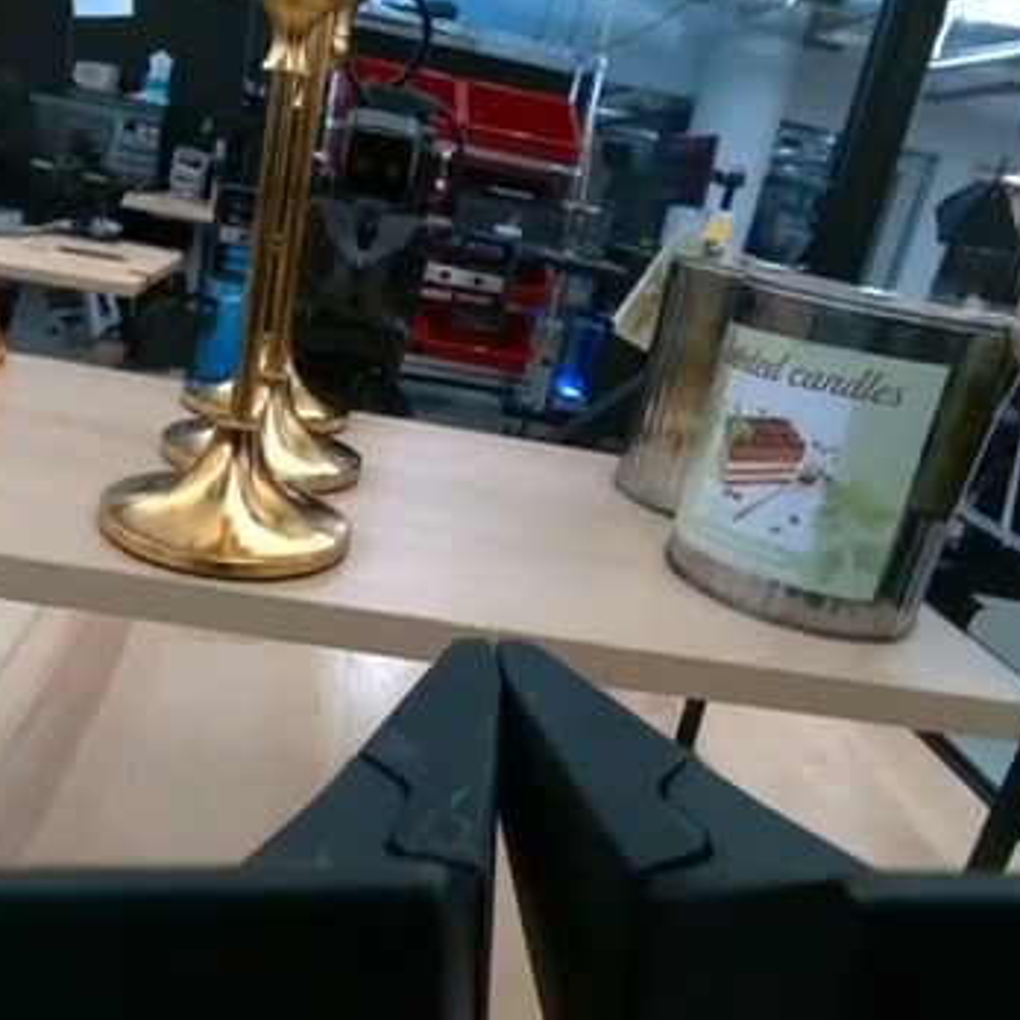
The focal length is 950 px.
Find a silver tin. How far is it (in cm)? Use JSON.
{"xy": [825, 323], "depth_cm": 24.6}
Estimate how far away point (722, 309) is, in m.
0.324
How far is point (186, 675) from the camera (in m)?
0.457
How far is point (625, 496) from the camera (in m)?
0.359
